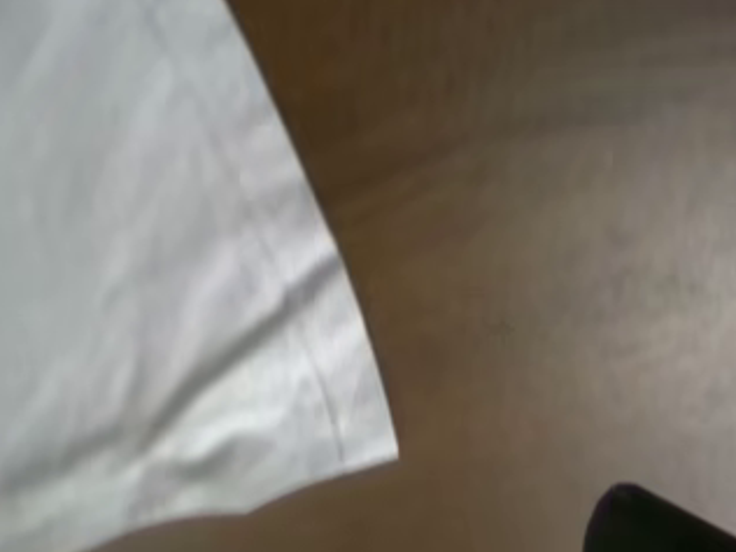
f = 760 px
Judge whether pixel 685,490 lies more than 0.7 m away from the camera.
Nope
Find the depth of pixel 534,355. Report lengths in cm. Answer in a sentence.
In camera coordinates, pixel 534,355 has a depth of 25.9 cm.
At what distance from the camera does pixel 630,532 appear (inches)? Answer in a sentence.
From the viewpoint of this photo, pixel 630,532 is 3.7 in away.
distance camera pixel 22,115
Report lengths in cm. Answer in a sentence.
Pixel 22,115 appears at a camera distance of 20.8 cm.
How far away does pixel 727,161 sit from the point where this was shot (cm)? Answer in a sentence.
The estimated depth of pixel 727,161 from the camera is 23.6 cm.
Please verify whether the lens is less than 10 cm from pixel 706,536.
Yep
